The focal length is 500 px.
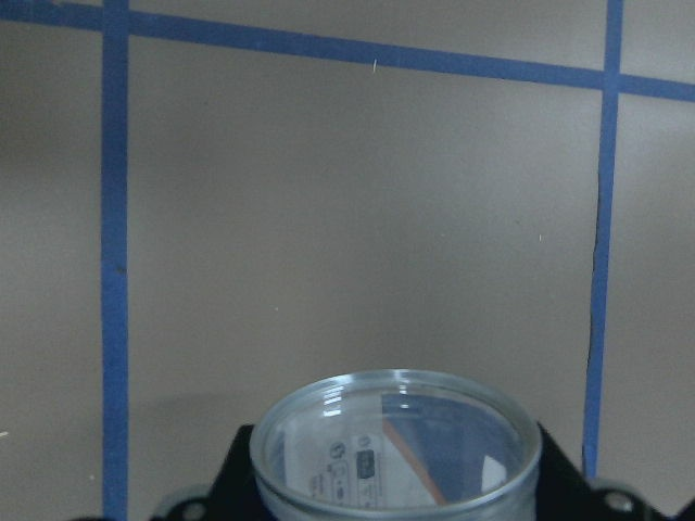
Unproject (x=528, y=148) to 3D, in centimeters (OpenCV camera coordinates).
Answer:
(9.0, -5.7, 25.2)

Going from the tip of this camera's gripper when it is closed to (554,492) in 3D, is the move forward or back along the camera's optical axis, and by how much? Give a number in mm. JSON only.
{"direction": "back", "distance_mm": 41}

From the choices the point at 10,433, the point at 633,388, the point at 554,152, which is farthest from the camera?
the point at 633,388

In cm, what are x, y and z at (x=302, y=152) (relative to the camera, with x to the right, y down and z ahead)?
(-2.1, -4.9, 22.4)

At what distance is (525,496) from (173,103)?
0.629 ft

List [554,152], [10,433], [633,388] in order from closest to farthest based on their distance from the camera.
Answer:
[10,433] → [554,152] → [633,388]

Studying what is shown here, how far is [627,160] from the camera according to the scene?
26.6 centimetres

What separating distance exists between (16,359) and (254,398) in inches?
3.83

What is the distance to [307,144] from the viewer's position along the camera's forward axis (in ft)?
0.74

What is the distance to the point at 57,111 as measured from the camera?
0.20 metres

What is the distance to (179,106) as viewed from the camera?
0.21 metres

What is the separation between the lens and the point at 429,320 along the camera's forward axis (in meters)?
0.24

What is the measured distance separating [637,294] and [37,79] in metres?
0.30

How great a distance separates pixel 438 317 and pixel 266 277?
3.36 inches

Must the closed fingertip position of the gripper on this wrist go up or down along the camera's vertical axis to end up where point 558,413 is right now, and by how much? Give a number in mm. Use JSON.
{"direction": "down", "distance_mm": 22}

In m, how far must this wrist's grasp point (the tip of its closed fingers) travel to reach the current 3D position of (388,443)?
0.006

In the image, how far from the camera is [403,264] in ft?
0.79

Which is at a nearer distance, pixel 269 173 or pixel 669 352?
pixel 269 173

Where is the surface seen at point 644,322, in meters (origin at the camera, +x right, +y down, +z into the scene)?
(0.162, 0.033, 0.276)

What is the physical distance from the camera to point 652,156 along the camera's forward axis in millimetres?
270

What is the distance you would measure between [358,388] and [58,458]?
0.14m

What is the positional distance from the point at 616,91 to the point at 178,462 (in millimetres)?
281

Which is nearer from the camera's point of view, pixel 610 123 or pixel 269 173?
pixel 269 173

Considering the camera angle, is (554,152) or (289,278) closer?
(289,278)

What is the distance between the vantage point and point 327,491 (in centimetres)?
14.7

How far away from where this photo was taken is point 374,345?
0.783ft

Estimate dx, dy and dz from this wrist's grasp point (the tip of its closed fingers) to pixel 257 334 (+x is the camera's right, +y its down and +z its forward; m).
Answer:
(-0.053, -0.025, 0.065)
